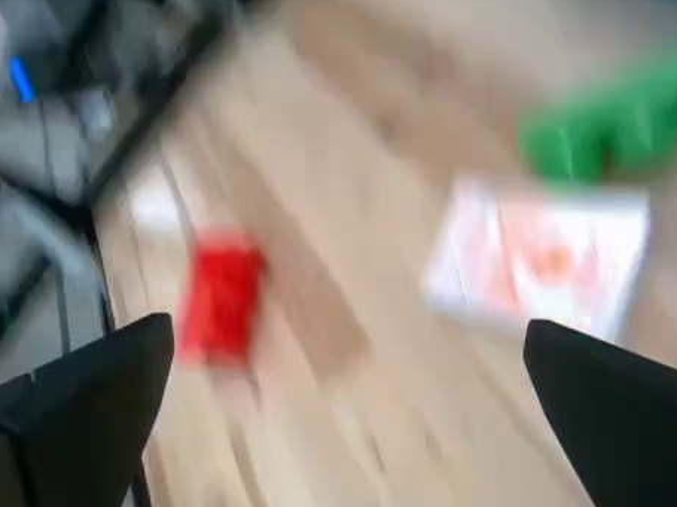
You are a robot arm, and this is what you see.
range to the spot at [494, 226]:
25.1 centimetres.
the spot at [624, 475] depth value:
8.2 centimetres.
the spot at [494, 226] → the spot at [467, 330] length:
5.7 centimetres.
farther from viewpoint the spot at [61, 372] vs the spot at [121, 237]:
The spot at [121, 237].
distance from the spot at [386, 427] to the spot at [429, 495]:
4.1 centimetres.
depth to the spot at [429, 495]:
24.7 centimetres.
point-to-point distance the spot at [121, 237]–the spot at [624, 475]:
55.6 centimetres.
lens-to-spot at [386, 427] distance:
27.3 centimetres.
